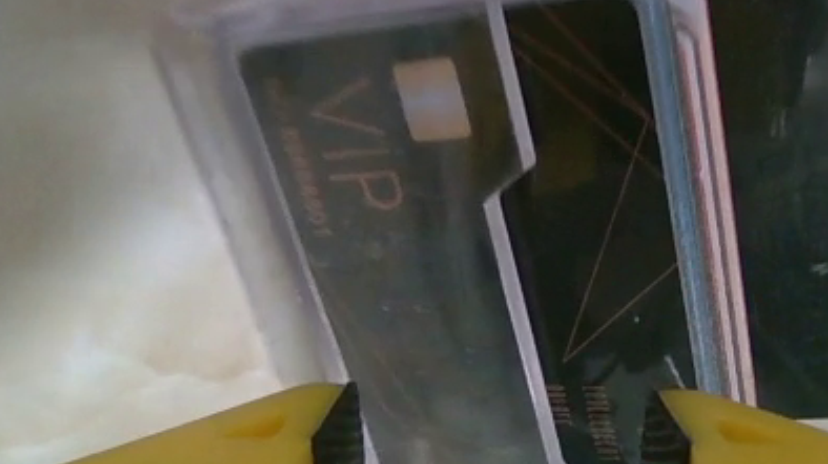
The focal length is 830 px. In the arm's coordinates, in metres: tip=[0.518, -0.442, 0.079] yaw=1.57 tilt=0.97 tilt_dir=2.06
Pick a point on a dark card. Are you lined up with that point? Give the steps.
Dark card: pixel (774, 11)
Going straight down, the gripper lands at: (235, 336)
Offset right in the image ≈ 0.049 m
Offset up in the image ≈ 0.049 m
Image right, in the arm's axes = (cos(yaw), sin(yaw)) = (cos(1.57), sin(1.57)) = (0.001, 1.000)
Image up, in the arm's axes = (-sin(yaw), cos(yaw)) = (-1.000, 0.001)
Move = offset right × image right + offset up × image up = 0.049 × (0.001, 1.000) + 0.049 × (-1.000, 0.001) = (-0.049, 0.049) m
New position = tip + move = (0.518, -0.442) + (-0.049, 0.049) = (0.469, -0.393) m
Distance to move = √((-0.049)² + 0.049²) = 0.069 m
Lined up (within 0.02 m)? 0.069 ≥ 0.02, so no
